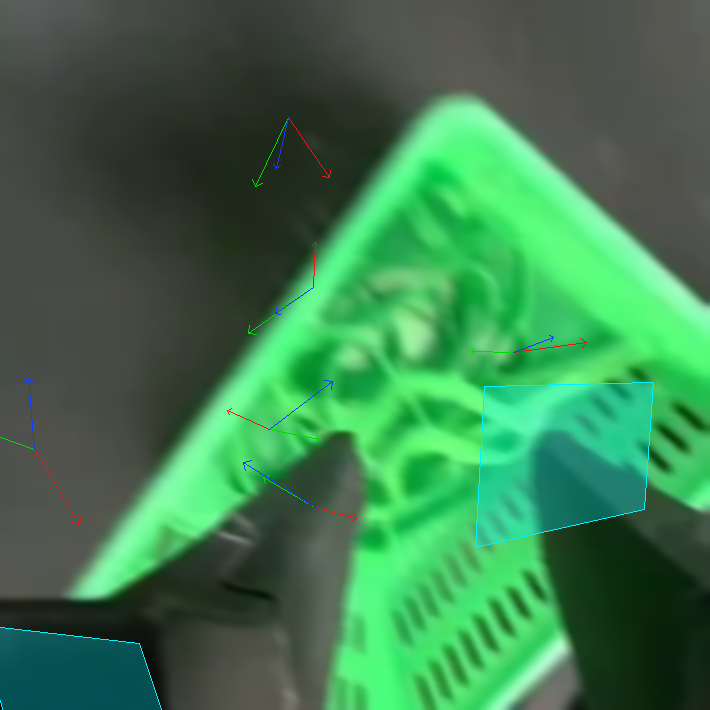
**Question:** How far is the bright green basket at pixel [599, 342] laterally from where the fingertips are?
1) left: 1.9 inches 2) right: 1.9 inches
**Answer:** 2

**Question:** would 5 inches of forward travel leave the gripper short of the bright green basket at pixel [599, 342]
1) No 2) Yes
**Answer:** 1

